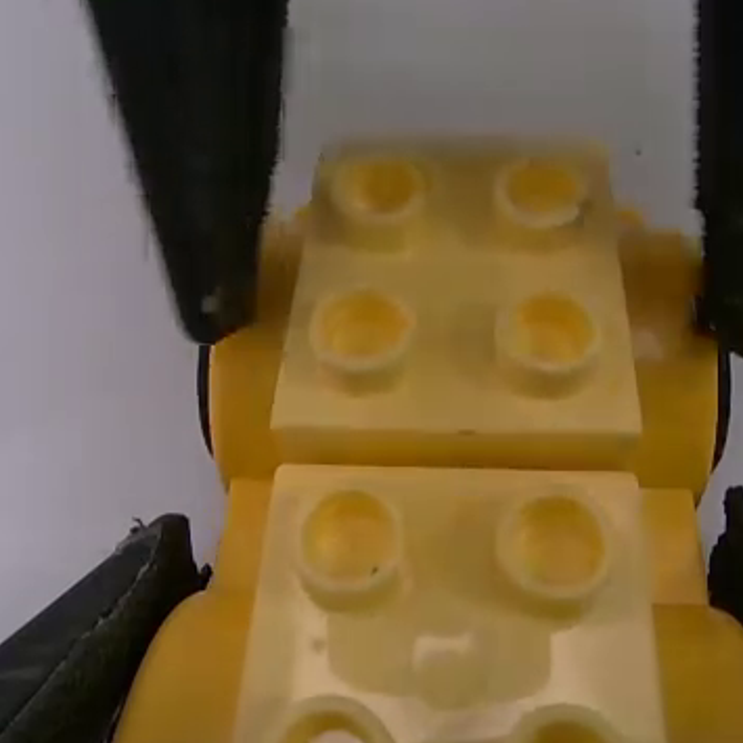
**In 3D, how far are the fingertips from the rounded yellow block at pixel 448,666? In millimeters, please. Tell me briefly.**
About 36 millimeters straight-line.

